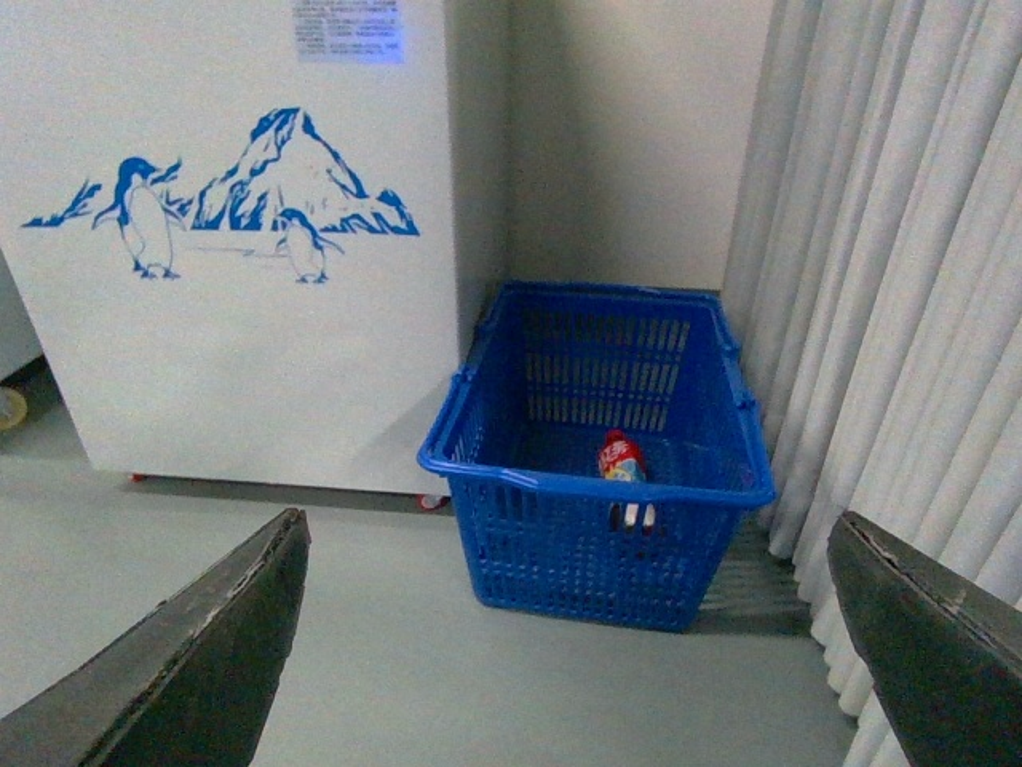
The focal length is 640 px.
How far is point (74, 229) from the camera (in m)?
0.69
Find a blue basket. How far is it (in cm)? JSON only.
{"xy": [572, 363], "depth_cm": 98.9}
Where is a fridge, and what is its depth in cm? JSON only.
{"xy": [253, 190], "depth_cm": 65.3}
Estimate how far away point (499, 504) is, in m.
0.67
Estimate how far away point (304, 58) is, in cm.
58.6
